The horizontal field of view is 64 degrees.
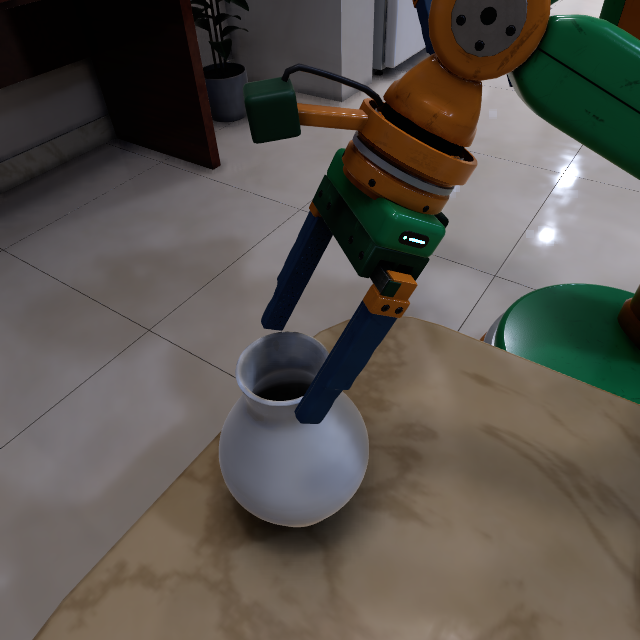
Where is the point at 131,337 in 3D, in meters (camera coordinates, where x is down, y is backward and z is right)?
(0.040, -1.177, -0.434)

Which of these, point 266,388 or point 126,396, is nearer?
point 266,388

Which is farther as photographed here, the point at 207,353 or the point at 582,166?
the point at 582,166

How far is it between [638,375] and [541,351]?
14.3cm

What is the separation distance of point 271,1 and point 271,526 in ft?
6.985

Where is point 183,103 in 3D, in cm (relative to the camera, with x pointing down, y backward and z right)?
(-69.0, -162.9, -43.5)

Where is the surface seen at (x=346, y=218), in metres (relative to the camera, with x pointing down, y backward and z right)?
(-0.058, -0.290, 0.015)

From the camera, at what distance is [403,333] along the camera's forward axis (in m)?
0.675

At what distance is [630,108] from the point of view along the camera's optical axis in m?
0.228

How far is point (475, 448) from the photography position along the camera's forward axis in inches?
21.57

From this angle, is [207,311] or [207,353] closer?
[207,353]

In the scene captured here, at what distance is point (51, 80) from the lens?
1690 mm

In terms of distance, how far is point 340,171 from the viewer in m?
0.300

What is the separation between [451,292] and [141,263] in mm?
818

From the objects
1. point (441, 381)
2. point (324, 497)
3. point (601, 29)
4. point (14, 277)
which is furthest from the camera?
point (14, 277)

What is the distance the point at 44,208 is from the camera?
63.13 inches

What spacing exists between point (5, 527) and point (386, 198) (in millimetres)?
922

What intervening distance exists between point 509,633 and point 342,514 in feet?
0.559

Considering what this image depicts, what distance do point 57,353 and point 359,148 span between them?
1087mm

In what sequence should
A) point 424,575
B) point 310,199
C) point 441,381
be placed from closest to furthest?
point 424,575, point 441,381, point 310,199

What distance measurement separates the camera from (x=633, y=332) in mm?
836

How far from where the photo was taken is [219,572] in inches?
18.36

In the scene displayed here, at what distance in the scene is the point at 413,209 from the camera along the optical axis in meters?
0.266
